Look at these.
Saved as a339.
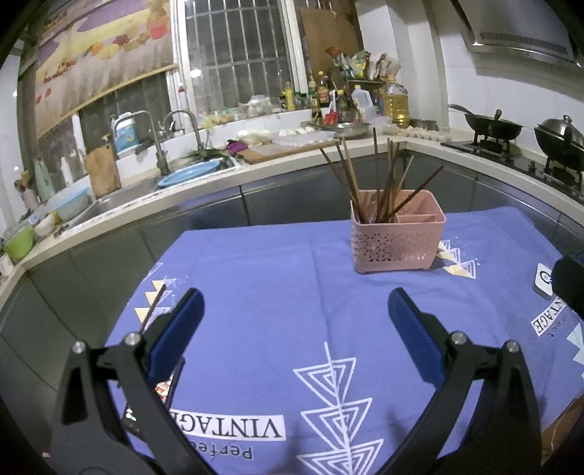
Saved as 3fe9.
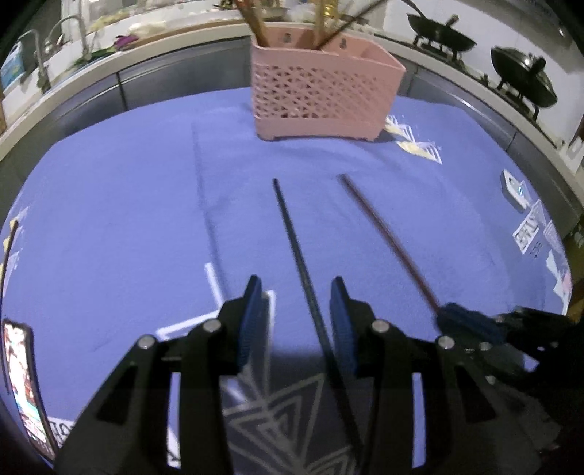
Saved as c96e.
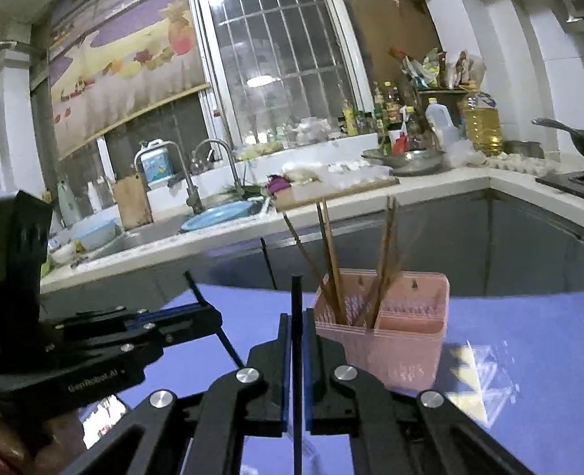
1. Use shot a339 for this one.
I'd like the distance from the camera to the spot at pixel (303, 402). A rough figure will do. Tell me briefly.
Roughly 216mm from the viewpoint.
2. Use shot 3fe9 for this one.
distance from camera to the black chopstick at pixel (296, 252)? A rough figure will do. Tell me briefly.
161mm from the camera.
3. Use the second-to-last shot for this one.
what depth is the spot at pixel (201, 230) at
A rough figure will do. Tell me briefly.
About 161mm.
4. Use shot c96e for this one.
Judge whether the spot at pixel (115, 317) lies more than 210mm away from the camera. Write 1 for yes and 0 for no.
0
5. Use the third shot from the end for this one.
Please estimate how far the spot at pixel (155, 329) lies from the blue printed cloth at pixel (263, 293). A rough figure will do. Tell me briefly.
They're about 319mm apart.
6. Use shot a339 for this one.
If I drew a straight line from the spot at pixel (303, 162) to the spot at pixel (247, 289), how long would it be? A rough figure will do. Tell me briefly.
About 514mm apart.
